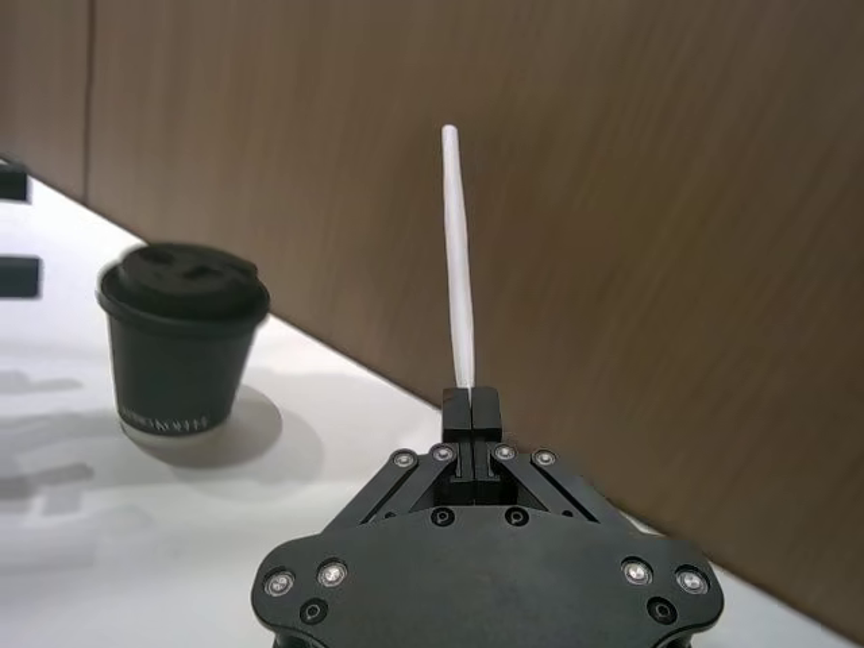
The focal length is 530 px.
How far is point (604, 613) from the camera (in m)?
0.10
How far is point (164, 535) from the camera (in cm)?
27.3
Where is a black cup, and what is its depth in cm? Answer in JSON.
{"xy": [184, 307], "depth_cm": 27.5}
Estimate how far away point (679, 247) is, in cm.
33.3
